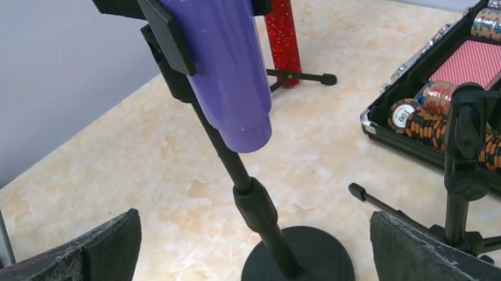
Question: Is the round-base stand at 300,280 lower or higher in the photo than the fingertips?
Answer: In the photo, the round-base stand at 300,280 appears lower than the fingertips.

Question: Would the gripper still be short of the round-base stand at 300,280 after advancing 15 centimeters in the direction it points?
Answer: No.

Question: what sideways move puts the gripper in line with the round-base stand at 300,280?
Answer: Estimate: 3.6 centimeters right.

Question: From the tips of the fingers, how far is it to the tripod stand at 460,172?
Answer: The gap is 13.3 centimeters.

